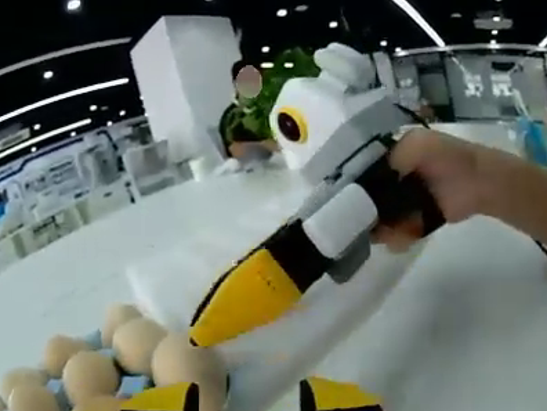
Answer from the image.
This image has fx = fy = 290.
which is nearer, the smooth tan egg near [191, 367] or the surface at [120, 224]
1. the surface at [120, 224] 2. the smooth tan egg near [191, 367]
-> 2
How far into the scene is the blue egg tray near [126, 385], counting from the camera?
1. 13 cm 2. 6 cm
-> 1
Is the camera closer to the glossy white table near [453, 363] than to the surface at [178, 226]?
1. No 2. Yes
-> 2
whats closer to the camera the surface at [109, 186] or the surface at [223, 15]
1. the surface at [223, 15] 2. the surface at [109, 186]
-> 2
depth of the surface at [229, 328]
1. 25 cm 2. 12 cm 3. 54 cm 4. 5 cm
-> 2
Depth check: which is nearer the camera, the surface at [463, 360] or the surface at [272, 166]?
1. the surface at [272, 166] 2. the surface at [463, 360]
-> 2
